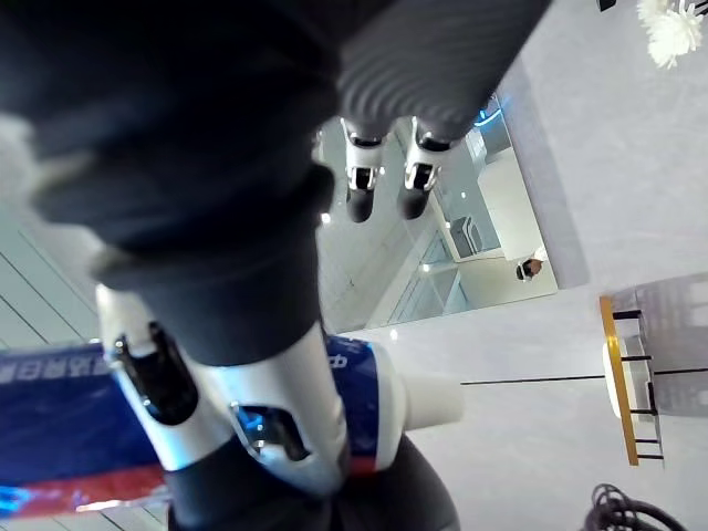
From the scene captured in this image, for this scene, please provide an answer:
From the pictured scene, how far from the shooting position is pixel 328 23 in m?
0.051

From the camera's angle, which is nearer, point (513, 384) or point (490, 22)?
point (490, 22)

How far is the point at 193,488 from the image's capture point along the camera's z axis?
7.4cm

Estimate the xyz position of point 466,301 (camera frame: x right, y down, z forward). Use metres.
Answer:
(0.252, 0.052, 0.699)

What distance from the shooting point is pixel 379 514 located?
97 mm

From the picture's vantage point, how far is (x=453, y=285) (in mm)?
696

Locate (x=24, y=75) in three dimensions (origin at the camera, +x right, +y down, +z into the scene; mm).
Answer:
(-31, -19, 31)

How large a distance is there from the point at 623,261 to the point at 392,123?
0.609 m

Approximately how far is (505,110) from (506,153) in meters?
0.062

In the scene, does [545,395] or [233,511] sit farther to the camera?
[545,395]

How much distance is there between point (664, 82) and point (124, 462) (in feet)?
2.032

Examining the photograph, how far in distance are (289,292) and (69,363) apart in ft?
0.307

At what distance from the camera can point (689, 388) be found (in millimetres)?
582

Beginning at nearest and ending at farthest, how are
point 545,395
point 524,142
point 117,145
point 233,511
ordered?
1. point 117,145
2. point 233,511
3. point 524,142
4. point 545,395

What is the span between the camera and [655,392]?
61.7 centimetres

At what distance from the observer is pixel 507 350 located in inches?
27.99

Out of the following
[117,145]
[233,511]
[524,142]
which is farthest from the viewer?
[524,142]

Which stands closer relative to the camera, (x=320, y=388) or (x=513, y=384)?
(x=320, y=388)

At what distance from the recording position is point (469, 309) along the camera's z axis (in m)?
0.707

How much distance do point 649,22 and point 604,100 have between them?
0.291ft

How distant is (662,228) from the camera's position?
480 mm

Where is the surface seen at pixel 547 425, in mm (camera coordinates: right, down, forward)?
(468, 346, 776)

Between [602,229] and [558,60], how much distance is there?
253 mm
